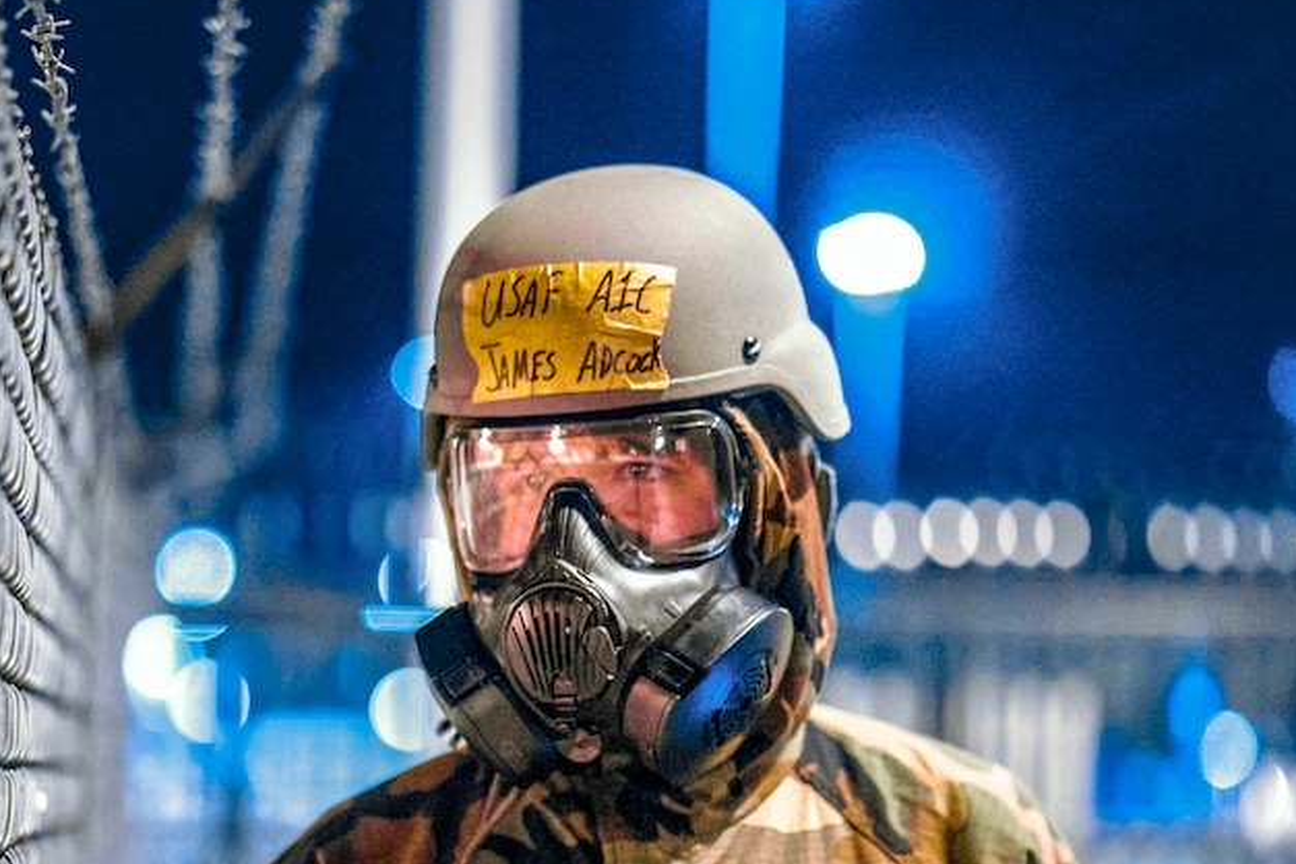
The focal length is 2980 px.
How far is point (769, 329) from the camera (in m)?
1.578
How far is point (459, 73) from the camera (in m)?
2.208
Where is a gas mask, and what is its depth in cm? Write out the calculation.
Position in the image: (600, 594)
Edges: (569, 424), (664, 780)
Apparent size = sqrt((664 - 569)^2 + (780 - 424)^2) = 368 px
Actual size: about 18.5 cm
Distance from the camera = focal length * actual size / apparent size = 2980 * 18.5 / 368 = 149.8 cm
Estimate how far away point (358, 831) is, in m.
1.507
